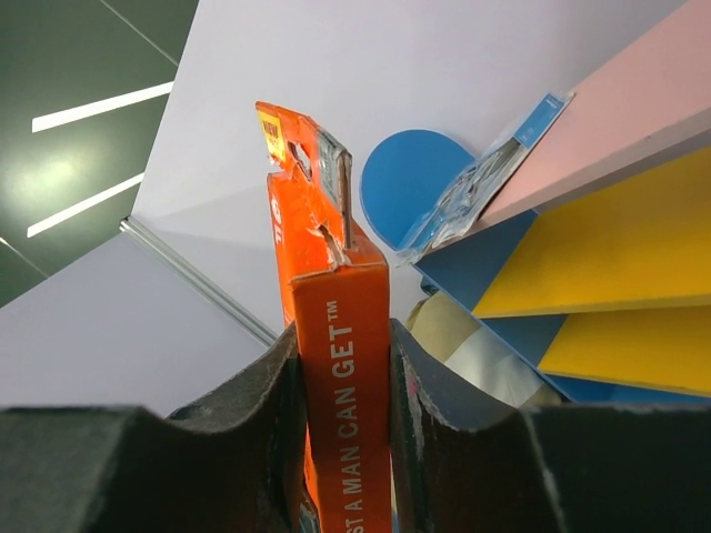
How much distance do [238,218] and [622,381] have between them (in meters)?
0.767

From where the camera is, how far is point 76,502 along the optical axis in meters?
0.030

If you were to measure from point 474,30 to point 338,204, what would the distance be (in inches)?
24.14

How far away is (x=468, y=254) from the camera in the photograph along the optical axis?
2.142ft

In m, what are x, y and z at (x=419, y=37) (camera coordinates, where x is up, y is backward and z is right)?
(0.336, -0.628, 0.096)

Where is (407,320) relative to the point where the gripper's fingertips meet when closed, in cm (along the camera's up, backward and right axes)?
(-8.6, -73.4, 11.1)

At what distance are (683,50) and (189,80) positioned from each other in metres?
0.775

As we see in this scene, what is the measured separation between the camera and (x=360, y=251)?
11.0 cm

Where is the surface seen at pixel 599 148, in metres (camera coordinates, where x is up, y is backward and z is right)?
(0.080, -0.289, 0.165)

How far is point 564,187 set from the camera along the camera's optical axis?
313mm

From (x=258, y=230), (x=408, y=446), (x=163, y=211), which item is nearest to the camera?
(x=408, y=446)

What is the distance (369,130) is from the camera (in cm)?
73.5

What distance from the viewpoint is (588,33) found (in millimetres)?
552

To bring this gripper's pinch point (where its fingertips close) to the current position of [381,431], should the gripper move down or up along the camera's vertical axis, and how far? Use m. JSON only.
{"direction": "down", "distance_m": 0.027}

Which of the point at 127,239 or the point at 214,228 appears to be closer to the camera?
the point at 214,228

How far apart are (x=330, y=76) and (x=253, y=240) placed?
0.413 meters

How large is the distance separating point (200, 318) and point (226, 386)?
104.8 cm

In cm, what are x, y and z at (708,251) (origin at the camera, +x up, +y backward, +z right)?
(1.2, -33.2, 27.4)

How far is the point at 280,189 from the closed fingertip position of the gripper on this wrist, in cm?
5.7

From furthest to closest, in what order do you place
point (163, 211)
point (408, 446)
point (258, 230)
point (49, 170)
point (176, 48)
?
point (49, 170) > point (176, 48) > point (163, 211) > point (258, 230) > point (408, 446)

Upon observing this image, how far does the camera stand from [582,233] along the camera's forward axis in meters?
0.520

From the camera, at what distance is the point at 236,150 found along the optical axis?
86.0 cm

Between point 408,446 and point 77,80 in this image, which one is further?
point 77,80

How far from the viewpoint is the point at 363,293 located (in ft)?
0.352

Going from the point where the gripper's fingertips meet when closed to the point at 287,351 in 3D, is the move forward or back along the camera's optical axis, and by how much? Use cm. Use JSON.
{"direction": "back", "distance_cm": 3.8}

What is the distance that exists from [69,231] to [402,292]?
282.0cm

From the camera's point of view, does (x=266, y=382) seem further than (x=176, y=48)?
No
